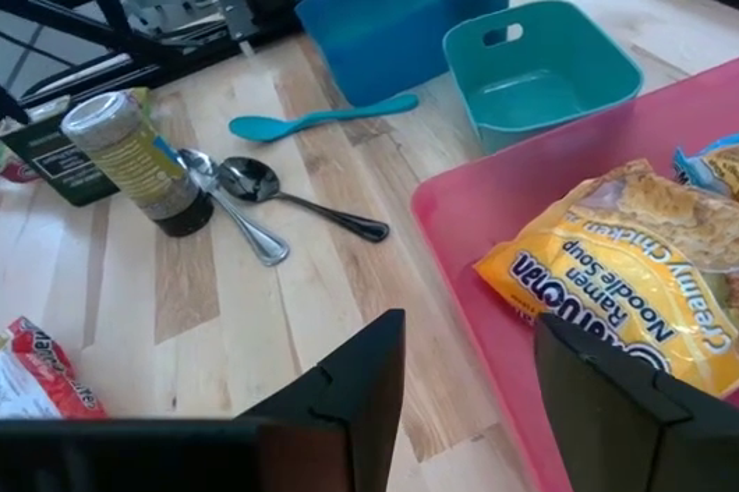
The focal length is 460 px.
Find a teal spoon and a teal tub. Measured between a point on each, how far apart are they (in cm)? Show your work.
Teal spoon: at (264, 130), depth: about 42.2 cm
Teal tub: at (543, 78), depth: about 38.5 cm
Gap across the image: about 25.3 cm
Depth gap = 42.2 - 38.5 = 3.7 cm
Straight-line distance = sqrt(gap across the image^2 + depth gap^2) = sqrt(25.3^2 + 3.7^2) = 25.6 cm
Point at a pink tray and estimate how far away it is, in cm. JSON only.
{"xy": [474, 204], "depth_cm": 25.7}
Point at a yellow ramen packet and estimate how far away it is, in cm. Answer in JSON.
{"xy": [654, 262], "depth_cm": 20.5}
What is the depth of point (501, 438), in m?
0.216
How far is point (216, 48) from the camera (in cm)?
55.5
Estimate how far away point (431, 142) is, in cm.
37.1
